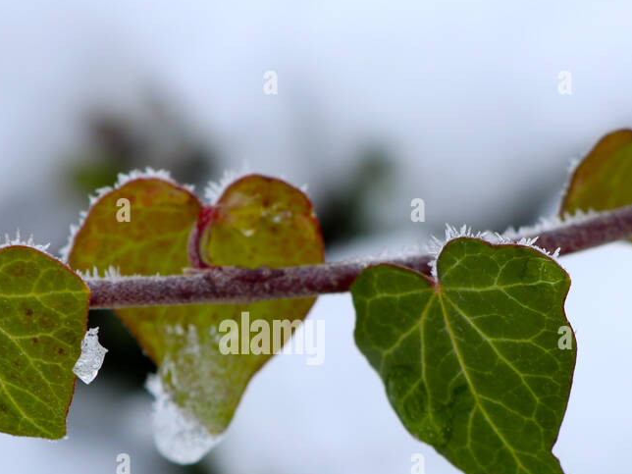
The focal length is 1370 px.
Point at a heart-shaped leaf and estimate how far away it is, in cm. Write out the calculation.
Position in the image: (206, 327)
Endpoints: (195, 459), (198, 199)
Size in pixels = √((198 − 195)² + (459 − 199)²) = 260 px
Actual size ≈ 4.4 cm
Distance from the camera = focal length × actual size / size in pixels = 1370 × 4.4 / 260 = 23.2 cm
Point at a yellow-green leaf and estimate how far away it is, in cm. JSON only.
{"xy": [476, 358], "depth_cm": 20.2}
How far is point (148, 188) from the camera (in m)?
0.230
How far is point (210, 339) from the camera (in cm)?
23.5
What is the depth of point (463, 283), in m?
0.197
